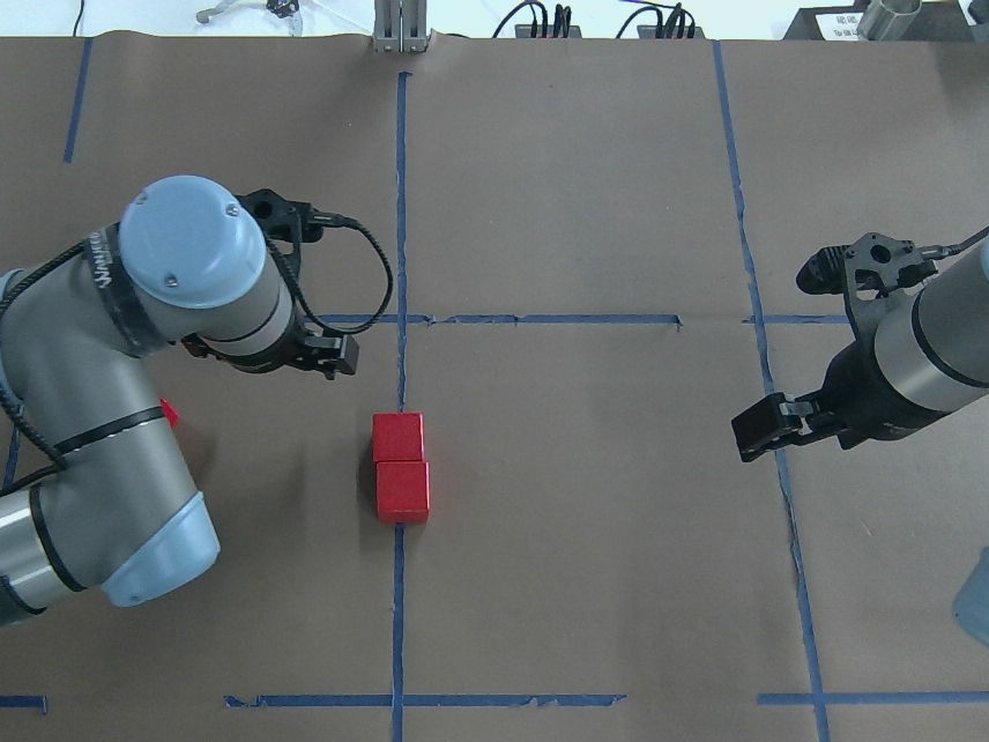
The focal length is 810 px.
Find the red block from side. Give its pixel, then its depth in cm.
(402, 487), 77.9 cm
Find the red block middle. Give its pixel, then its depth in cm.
(396, 435), 79.5 cm
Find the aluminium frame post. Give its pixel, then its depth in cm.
(400, 26), 99.3 cm
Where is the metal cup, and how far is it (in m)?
(882, 20), 1.077 m
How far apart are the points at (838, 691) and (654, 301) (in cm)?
43.5
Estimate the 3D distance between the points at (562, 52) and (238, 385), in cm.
59.6
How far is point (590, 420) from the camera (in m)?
0.85
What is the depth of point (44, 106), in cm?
99.1
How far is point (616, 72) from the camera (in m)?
1.02
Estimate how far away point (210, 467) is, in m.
0.83
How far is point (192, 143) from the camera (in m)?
0.98
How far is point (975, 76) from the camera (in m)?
1.02
